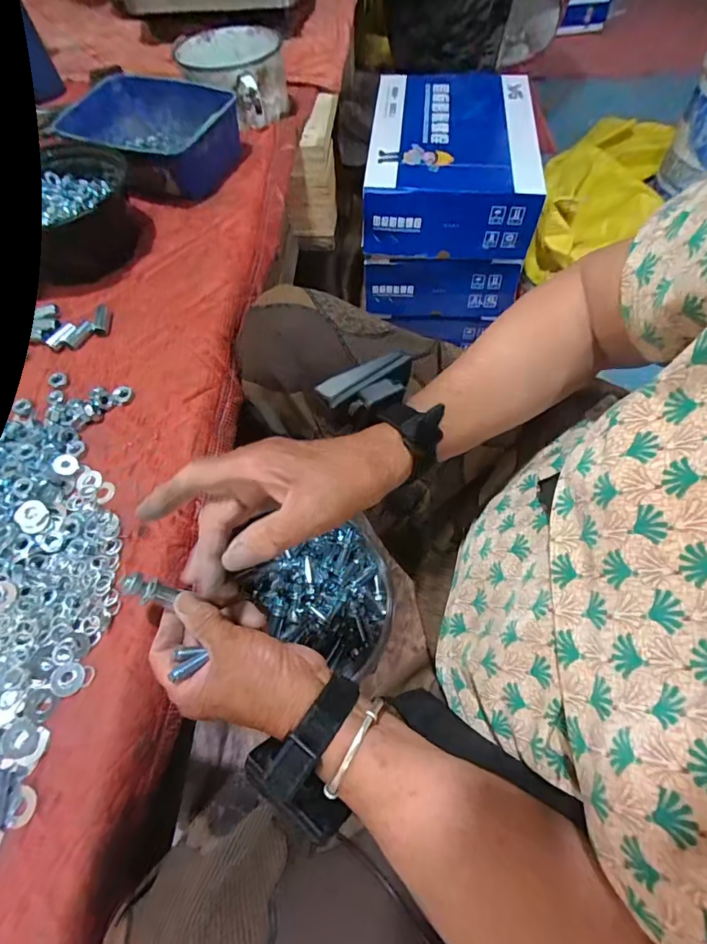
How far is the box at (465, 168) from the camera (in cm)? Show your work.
Opposite edges: (454, 74), (454, 260)
Actual span ≈ 34.8 cm
Span in pixels = 260 - 74 = 186 px
Focal length ≈ 450 px
Depth = focal length × actual span / span in pixels = 450 × 34.8 / 186 = 84.2 cm
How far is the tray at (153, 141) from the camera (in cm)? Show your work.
Opposite edges: (51, 126), (242, 150)
Actual span ≈ 24.4 cm
Span in pixels = √((242 - 51)² + (150 - 126)²) = 193 px
Depth = focal length × actual span / span in pixels = 450 × 24.4 / 193 = 56.9 cm
